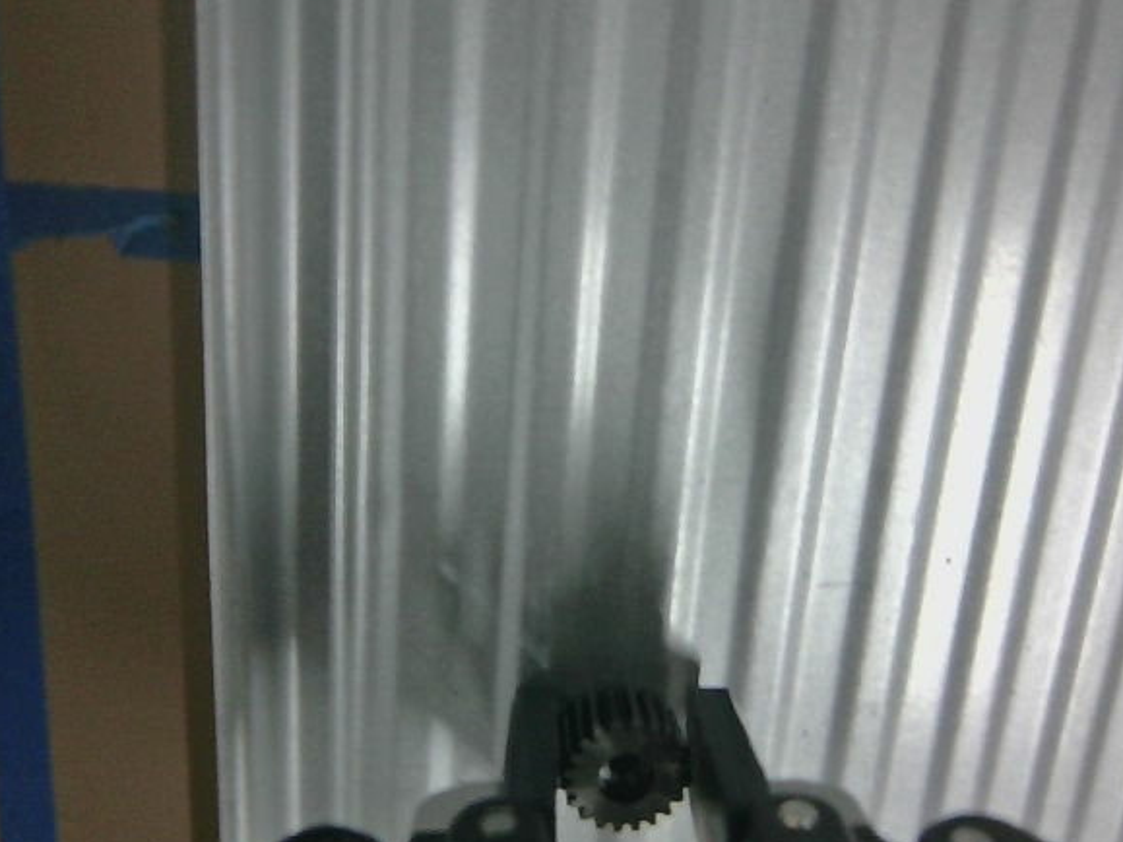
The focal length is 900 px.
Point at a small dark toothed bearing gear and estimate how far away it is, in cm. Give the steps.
Position in the image: (621, 744)
Opposite edges: (623, 689), (623, 825)
Apparent size = 825 − 689 = 136 px
Actual size ≈ 2.1 cm
Depth = focal length × actual size ÷ apparent size = 900 × 2.1 ÷ 136 = 13.9 cm
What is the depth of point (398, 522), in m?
0.147
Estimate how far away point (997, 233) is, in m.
0.143
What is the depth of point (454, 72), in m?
0.131
